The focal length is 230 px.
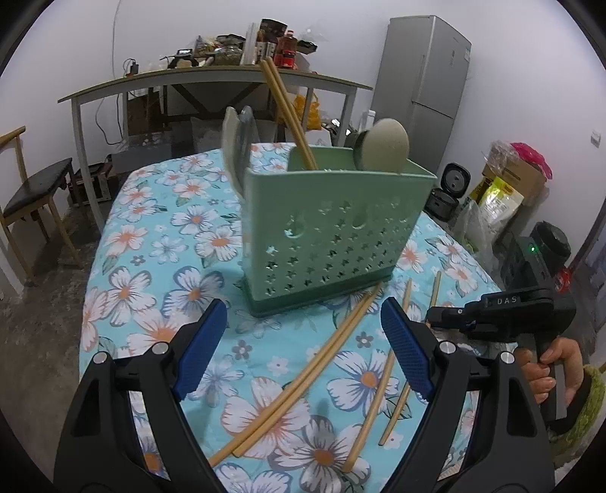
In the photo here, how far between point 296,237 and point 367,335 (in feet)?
0.41

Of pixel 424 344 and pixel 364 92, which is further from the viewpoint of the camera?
pixel 364 92

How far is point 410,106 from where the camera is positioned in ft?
5.10

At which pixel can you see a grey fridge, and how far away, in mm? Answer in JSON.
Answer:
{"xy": [424, 87], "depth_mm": 1404}

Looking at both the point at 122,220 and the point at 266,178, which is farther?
the point at 122,220

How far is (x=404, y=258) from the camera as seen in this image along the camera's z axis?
0.32 meters

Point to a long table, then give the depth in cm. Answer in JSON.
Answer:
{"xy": [212, 76], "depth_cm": 58.1}

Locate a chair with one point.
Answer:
(33, 193)

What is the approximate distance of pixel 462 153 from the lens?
1.78 metres

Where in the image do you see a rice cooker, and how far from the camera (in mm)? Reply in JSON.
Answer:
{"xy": [450, 189], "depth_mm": 1570}

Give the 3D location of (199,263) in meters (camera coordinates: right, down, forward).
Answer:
(-0.119, 0.026, 0.246)

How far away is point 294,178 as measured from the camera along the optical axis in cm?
14.3

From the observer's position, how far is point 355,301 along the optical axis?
243 mm

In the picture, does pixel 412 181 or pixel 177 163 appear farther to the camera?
pixel 177 163

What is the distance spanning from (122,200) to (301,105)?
1709 millimetres

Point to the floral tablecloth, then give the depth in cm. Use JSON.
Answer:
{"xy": [159, 242], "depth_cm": 25.5}

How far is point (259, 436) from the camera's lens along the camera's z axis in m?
0.12

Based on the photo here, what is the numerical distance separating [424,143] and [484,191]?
2.362ft

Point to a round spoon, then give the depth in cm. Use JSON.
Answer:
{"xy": [386, 145], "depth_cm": 18.2}

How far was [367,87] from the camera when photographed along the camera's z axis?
69.3 centimetres

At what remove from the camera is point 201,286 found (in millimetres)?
223

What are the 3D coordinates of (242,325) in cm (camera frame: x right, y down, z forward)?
(-5.8, 7.8, 20.0)

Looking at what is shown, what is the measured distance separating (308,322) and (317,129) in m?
1.79
